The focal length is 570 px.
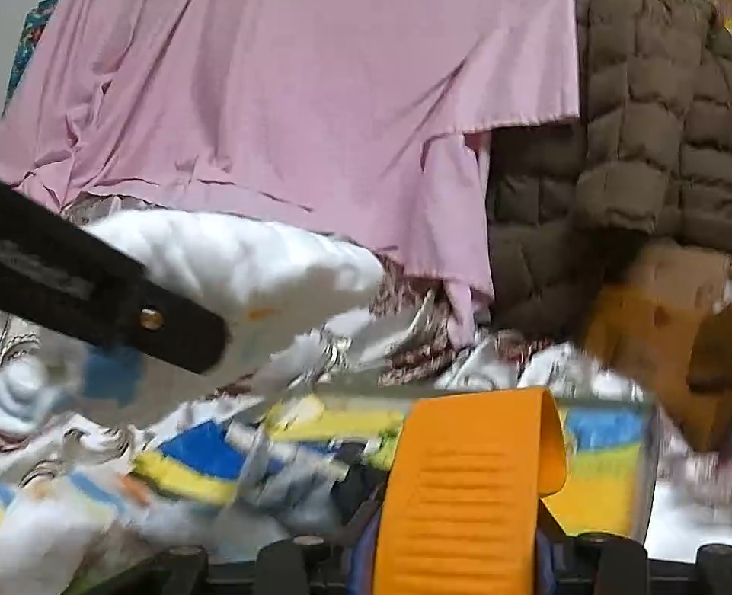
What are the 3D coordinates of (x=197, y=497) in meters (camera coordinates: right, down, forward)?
(-0.112, 0.124, 0.336)

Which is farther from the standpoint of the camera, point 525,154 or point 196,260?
point 525,154

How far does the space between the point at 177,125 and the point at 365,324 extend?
68.5 cm

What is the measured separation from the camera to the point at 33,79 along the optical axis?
1082mm

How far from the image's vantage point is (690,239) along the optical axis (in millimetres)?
671

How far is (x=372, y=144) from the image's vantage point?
1127 mm

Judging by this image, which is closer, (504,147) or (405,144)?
(504,147)

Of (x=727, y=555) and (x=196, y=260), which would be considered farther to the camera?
(x=196, y=260)

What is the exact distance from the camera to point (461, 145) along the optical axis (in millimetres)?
852

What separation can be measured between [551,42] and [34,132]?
106.9 cm

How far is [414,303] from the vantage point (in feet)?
2.568

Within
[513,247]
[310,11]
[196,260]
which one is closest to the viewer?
[196,260]

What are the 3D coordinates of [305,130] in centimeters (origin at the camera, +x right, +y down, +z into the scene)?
(-12.8, -33.6, 110.4)

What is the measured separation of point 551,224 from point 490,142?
0.176m

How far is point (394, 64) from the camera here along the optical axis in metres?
1.115

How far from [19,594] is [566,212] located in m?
0.801

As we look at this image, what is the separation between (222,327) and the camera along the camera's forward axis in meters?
0.161

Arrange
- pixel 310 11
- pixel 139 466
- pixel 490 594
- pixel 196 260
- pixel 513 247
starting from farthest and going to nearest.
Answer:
pixel 310 11 > pixel 513 247 > pixel 139 466 > pixel 196 260 > pixel 490 594

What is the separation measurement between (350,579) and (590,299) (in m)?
0.730

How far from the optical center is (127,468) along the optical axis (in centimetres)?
43.8

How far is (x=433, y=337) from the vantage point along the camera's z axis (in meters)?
0.751

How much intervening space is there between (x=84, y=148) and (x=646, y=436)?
1.124 meters

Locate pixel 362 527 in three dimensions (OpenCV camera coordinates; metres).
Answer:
(-0.002, 0.049, 0.116)
